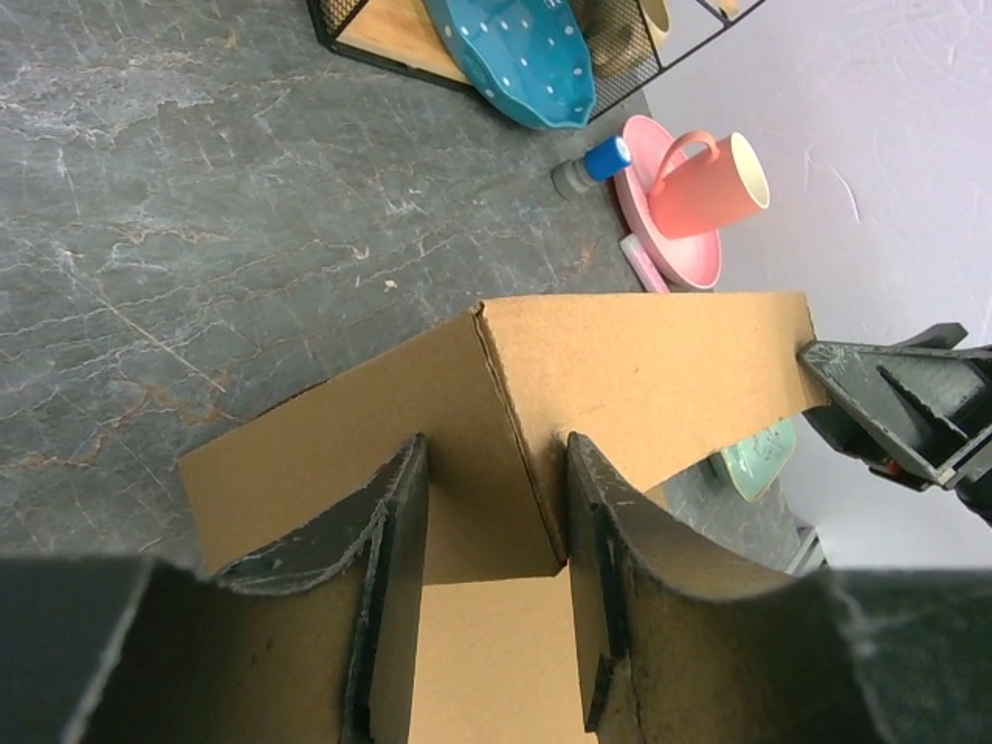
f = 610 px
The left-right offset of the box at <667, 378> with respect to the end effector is 0.052 m to the right.
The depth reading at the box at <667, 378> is 0.189 m.
